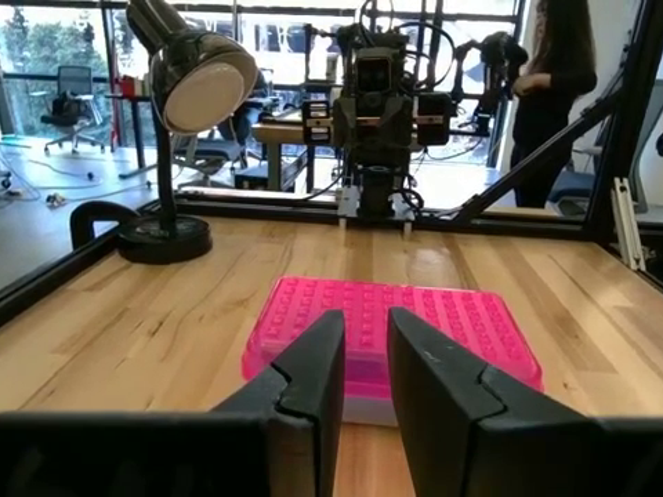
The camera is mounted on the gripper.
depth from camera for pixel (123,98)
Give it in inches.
Approximately 170.7 in.
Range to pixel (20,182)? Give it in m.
Approximately 3.824 m.
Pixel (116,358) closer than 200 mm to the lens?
No.
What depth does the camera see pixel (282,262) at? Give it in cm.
Approximately 60.1 cm.
